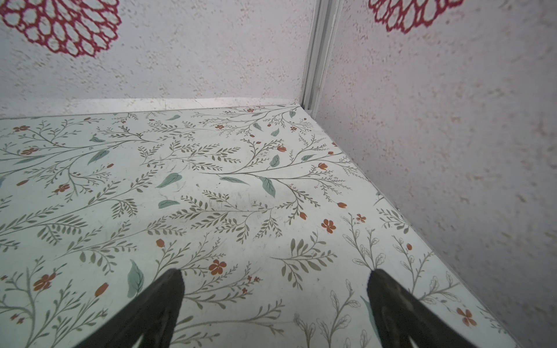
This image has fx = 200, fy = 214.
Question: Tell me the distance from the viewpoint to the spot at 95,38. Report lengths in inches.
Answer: approx. 13.3 inches

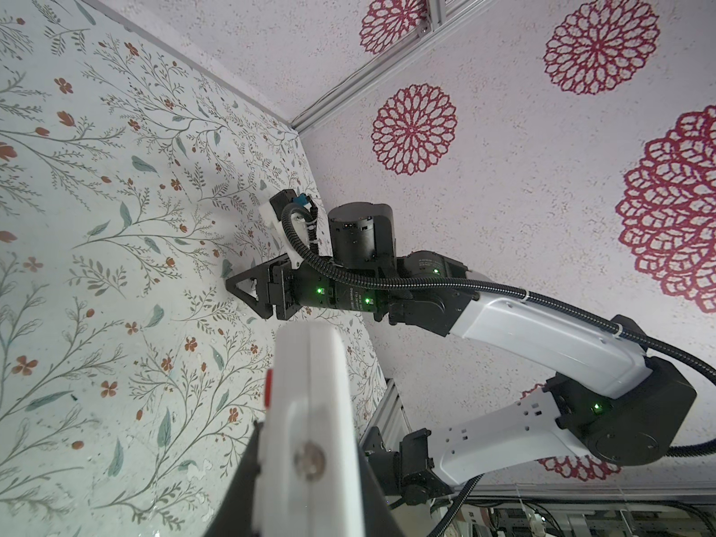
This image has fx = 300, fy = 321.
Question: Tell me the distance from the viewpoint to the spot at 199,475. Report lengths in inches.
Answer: approx. 11.1 inches

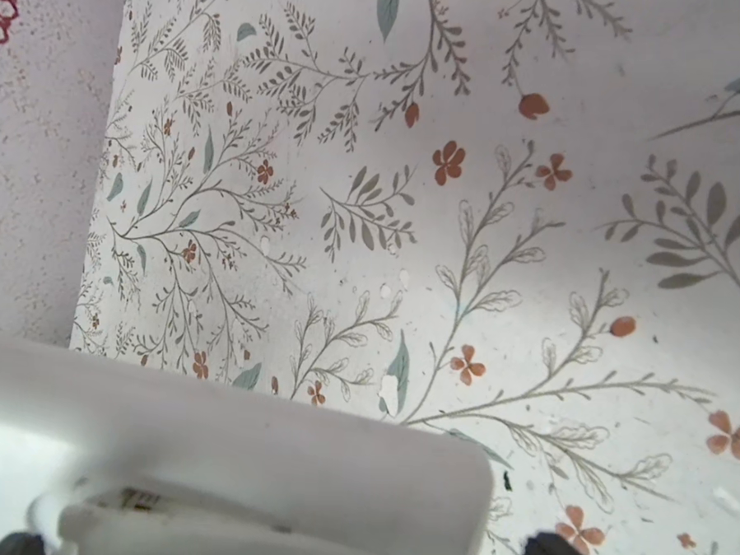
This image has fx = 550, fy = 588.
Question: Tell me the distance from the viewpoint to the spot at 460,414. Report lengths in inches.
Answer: approx. 9.0 inches

